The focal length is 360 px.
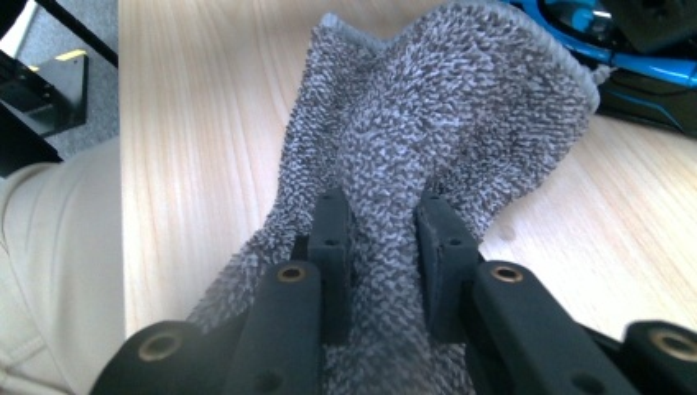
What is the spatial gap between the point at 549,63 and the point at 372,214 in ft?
0.210

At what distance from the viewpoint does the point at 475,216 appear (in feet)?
0.339

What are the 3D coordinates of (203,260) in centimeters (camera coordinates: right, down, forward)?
(-6.0, 2.6, 14.8)

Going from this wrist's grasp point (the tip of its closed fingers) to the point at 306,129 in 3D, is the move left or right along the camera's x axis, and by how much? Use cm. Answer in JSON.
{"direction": "left", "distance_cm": 2.3}

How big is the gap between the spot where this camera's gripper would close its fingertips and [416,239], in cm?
2.7

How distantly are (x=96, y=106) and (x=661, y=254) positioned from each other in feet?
4.641

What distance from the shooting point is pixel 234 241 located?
5.87 inches

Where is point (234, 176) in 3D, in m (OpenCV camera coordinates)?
(-0.052, -0.009, 0.162)

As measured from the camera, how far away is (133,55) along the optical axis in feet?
0.679

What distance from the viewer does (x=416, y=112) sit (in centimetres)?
9.7

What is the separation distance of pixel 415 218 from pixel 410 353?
32 mm

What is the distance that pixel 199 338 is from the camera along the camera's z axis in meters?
0.059

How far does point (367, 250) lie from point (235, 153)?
104 millimetres

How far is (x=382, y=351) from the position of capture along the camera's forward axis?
0.246 ft

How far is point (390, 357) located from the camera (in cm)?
7.4

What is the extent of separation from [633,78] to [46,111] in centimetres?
151.4

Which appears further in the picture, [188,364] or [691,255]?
[691,255]

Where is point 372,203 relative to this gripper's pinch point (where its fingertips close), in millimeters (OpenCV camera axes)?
(-3, -5, -21)

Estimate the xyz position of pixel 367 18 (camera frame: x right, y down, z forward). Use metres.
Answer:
(0.010, -0.095, 0.189)

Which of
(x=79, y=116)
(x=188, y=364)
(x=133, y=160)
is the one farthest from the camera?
(x=79, y=116)

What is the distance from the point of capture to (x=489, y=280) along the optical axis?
0.065 meters

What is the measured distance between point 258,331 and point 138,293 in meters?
0.118

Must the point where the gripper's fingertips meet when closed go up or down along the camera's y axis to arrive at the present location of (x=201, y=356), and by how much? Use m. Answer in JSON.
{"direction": "down", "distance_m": 0.019}

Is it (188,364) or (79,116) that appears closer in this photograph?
(188,364)

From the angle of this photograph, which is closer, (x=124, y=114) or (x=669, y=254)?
(x=669, y=254)

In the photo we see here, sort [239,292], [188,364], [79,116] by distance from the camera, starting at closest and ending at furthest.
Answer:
[188,364] → [239,292] → [79,116]

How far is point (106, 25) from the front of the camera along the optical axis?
1.284 meters
